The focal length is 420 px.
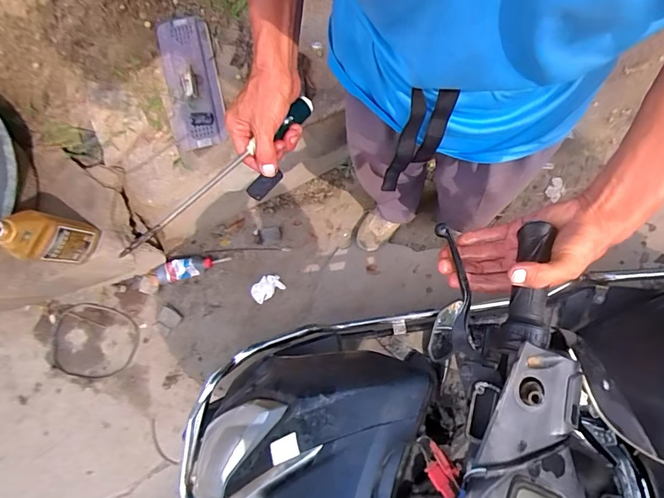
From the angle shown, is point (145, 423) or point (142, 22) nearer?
point (142, 22)

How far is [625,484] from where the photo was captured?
472 mm

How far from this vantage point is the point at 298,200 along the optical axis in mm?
1473

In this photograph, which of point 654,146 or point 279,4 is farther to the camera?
point 279,4

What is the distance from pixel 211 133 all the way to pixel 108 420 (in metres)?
0.97

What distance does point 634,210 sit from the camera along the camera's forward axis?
380mm

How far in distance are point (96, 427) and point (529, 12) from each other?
1557 mm

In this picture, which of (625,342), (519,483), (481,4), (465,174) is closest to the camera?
(481,4)

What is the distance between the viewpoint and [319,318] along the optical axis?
1385 millimetres

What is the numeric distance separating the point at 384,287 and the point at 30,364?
111.6 cm

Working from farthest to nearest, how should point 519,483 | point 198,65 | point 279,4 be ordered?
1. point 198,65
2. point 279,4
3. point 519,483

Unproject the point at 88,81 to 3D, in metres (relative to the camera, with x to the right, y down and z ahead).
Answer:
(-0.554, -0.386, 1.041)

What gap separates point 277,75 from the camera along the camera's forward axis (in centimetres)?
50.6

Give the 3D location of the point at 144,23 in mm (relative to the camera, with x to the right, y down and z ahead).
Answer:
(-437, -535, 1057)

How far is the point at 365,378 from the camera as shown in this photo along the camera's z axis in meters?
0.56

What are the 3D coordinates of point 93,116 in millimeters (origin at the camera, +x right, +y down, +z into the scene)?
(-548, -308, 1049)

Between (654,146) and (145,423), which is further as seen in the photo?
(145,423)

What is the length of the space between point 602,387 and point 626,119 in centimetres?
132.9

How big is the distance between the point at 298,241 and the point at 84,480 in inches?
37.55

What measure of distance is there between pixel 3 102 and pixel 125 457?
1020 millimetres

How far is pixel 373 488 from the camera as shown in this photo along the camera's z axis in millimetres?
489

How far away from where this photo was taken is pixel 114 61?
105.0 cm

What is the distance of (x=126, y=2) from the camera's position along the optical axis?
104.9 cm
